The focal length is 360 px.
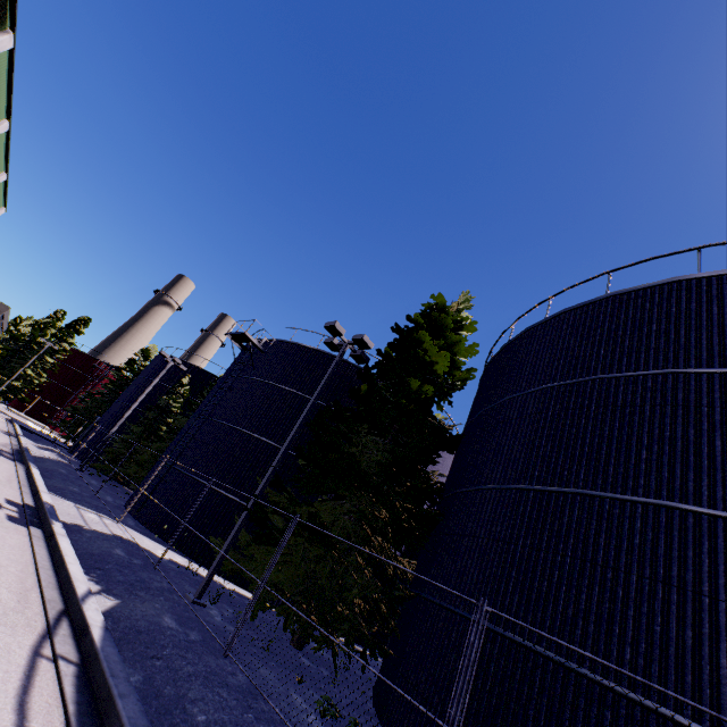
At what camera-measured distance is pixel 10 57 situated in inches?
696

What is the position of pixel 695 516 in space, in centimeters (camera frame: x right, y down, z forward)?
(582, 267, 636)

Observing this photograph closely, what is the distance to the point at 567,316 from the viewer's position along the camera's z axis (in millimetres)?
11602

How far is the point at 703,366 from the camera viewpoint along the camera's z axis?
7.82 m

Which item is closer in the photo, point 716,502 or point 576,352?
point 716,502

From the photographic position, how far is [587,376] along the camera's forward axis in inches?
376

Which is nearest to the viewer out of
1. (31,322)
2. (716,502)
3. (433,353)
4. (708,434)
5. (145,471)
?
(716,502)

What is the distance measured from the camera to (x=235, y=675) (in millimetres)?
7297

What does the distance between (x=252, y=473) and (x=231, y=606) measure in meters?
6.67

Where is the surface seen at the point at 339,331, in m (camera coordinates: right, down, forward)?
(-0.97, -1.28, 14.41)

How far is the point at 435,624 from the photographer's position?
8945mm

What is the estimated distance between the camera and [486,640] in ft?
24.5

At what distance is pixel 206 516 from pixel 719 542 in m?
18.0

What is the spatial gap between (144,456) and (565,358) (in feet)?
100

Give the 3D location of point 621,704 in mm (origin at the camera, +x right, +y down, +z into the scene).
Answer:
(3930, 5191, 5527)

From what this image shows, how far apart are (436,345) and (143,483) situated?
1835 centimetres

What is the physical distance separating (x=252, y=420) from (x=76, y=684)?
15.3 metres

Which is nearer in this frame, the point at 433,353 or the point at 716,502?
the point at 716,502

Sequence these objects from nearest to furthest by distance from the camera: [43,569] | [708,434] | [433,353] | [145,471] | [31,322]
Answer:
[708,434]
[43,569]
[433,353]
[145,471]
[31,322]

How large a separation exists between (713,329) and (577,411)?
3326 mm

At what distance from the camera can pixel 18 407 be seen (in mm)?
56312

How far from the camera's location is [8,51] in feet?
57.3

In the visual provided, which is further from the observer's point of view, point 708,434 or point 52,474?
point 52,474
